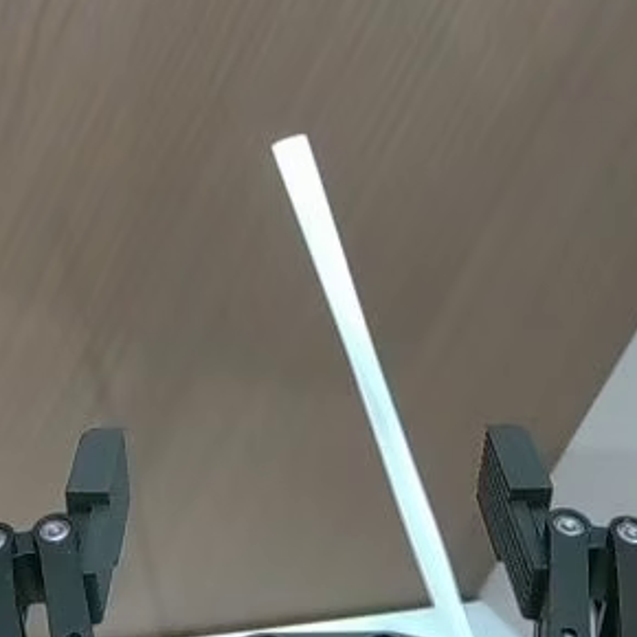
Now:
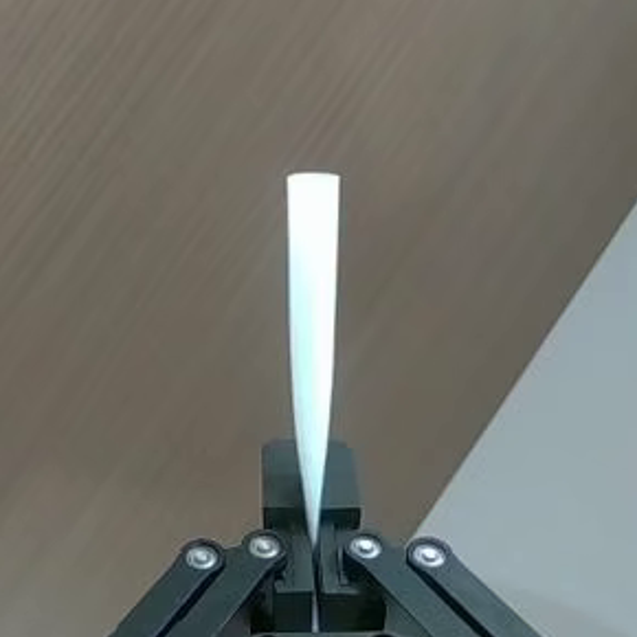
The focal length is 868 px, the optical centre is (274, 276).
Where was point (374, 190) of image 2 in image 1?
[487, 75]
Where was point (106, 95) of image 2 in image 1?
[210, 70]
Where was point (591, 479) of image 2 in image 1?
out of view
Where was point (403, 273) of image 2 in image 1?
[543, 142]
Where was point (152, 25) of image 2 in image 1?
[232, 3]
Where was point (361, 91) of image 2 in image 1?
out of view
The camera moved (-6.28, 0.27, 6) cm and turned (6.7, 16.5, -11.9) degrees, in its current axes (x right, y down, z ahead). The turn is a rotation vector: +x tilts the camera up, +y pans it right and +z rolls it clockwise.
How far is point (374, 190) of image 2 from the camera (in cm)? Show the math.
In image 1: (487, 75)
Lens distortion: small
With the camera's turn undone = (487, 75) rotated by (-6.7, -16.5, 11.9) degrees = (257, 205)
Parallax in x = 257 - 374 = -117 px
Pixels from centre = 257 - 274 = -17 px
Depth = (focal length * move right - pixels from centre * move ahead) / parallax = (868 * (-6.28) - (-17) * 6) / (-117) = (-5451.04 - (-102)) / (-117) = -5349.04 / (-117) = 45.7 cm
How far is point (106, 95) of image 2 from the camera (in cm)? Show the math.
In image 1: (210, 70)
Lens distortion: small
With the camera's turn undone = (210, 70) rotated by (-6.7, -16.5, 11.9) degrees = (-12, 130)
Parallax in x = -12 - 106 = -118 px
Pixels from centre = -12 - 274 = -286 px
Depth = (focal length * move right - pixels from centre * move ahead) / parallax = (868 * (-6.28) - (-286) * 6) / (-118) = (-5451.04 - (-1716)) / (-118) = -3735.04 / (-118) = 31.7 cm
